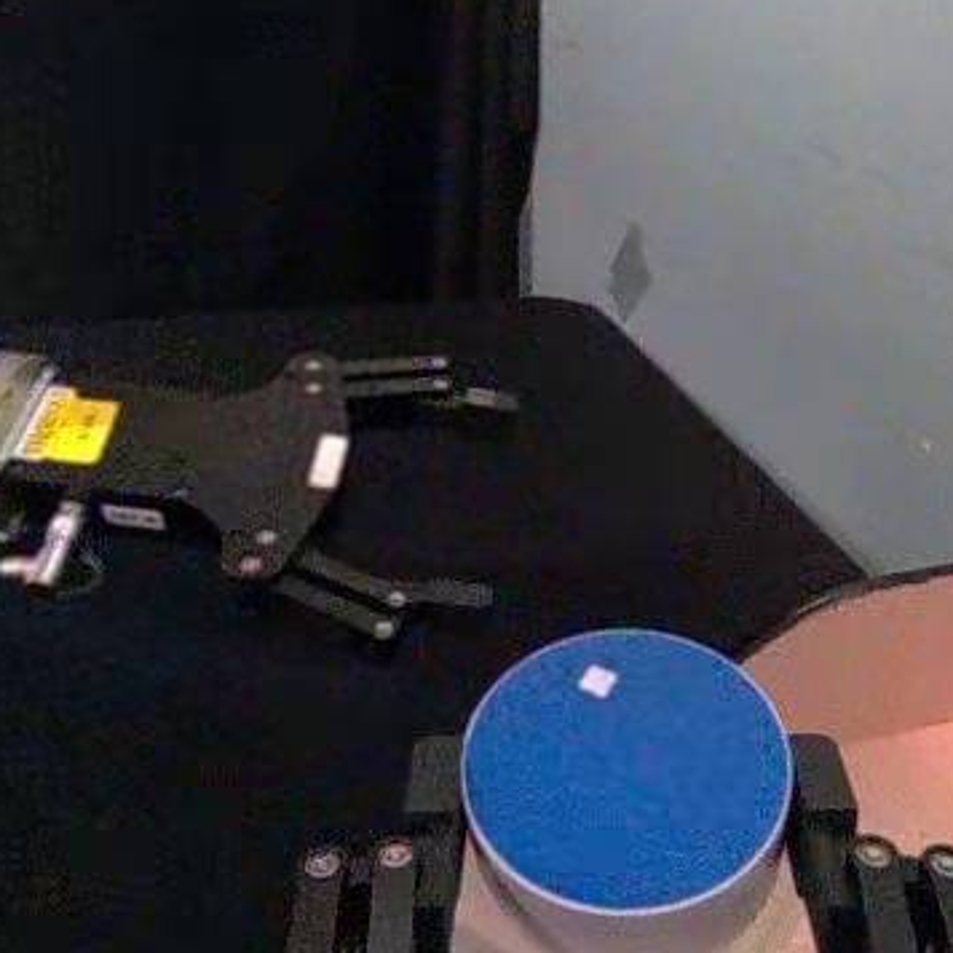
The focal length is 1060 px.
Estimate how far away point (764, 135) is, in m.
0.585
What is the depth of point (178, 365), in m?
0.702
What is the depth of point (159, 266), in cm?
87.6
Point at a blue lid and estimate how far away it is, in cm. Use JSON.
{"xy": [627, 758], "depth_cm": 14.8}
